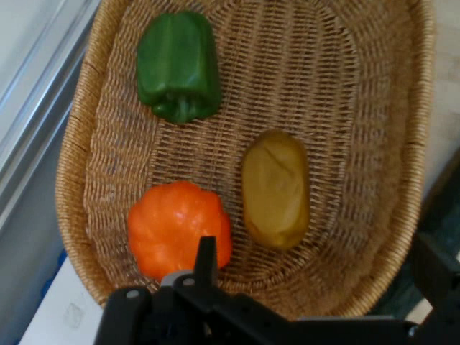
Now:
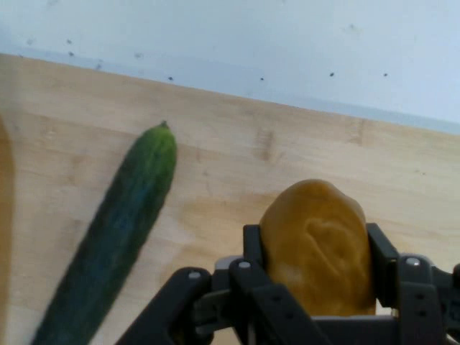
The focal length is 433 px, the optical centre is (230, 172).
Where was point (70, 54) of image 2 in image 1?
out of view
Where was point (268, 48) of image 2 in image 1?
out of view
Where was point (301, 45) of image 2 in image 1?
out of view
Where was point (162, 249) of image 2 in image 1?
out of view
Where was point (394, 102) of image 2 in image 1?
out of view
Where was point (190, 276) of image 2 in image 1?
on the gripper
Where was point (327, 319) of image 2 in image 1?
on the gripper
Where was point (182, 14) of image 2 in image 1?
out of view
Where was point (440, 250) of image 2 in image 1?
out of view
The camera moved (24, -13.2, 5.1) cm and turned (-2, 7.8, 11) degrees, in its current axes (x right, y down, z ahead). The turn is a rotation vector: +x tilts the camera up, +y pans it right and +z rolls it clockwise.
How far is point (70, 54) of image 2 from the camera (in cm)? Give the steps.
In image 1: out of view, so can't triangulate
Estimated depth: about 37.6 cm
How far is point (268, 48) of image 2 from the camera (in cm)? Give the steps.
In image 1: out of view, so can't triangulate
Estimated depth: about 34.6 cm
